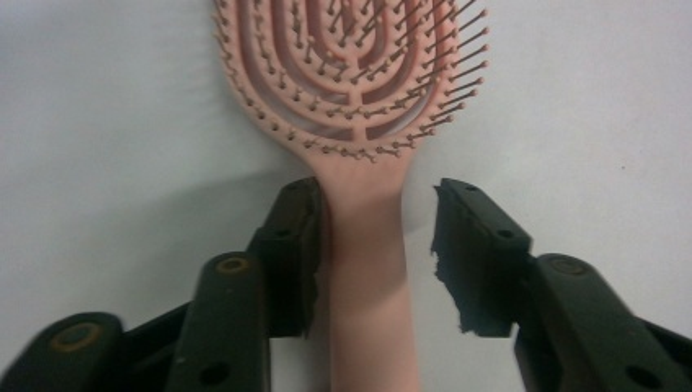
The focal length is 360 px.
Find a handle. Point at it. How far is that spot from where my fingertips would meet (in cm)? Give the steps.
Where the fingertips would meet: pixel (376, 219), depth ≈ 11.4 cm
Handle: pixel (368, 268), depth ≈ 8.9 cm
Ahead = object depth - fingertip depth = 8.9 - 11.4 = -2.5 cm
Right of the fingertips ≈ -0.4 cm
Down from the fingertips ≈ 1.1 cm
Straight-line distance = √(ahead² + right² + down²) = √((-2.5)² + (-0.4)² + 1.1²) = 2.8 cm
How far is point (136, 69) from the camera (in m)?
0.10
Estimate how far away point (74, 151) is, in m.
0.10
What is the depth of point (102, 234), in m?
0.11
